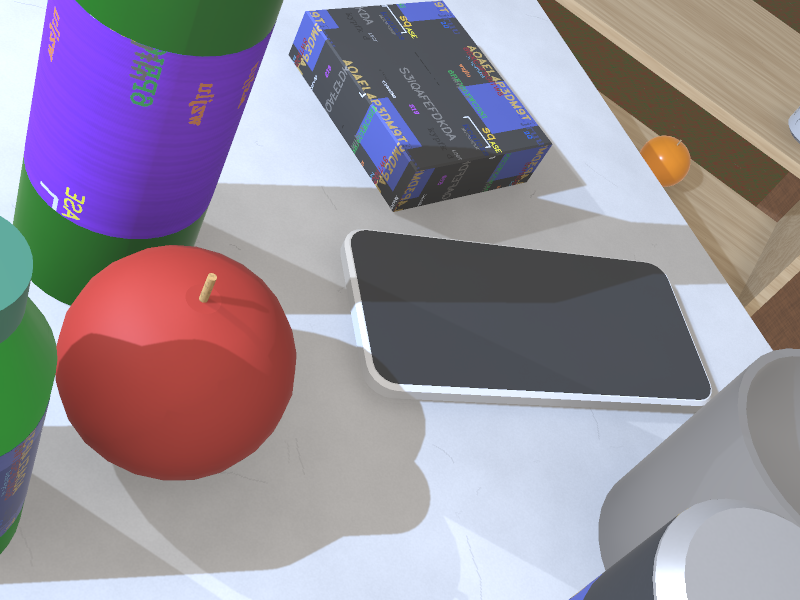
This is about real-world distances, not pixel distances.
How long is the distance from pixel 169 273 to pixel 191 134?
0.129ft

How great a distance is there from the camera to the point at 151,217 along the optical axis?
316 mm

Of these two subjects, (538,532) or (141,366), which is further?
(538,532)

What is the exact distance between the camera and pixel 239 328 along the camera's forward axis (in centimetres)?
28.8

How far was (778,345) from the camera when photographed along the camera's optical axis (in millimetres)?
1731

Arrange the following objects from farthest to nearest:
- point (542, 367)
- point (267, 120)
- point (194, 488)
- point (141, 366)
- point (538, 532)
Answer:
point (267, 120)
point (542, 367)
point (538, 532)
point (194, 488)
point (141, 366)

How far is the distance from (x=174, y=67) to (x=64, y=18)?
31 mm

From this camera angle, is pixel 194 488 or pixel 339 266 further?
pixel 339 266

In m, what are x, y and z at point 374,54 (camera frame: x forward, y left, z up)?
(0.446, 0.011, 0.105)

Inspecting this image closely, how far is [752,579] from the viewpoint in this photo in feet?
0.687

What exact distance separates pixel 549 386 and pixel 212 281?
161 millimetres

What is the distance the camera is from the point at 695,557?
0.207 meters

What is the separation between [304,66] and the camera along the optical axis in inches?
17.99

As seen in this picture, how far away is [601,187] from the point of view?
49.5 centimetres

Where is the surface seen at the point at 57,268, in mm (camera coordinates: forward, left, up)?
(335, 110, 10)

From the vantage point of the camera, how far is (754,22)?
1461mm
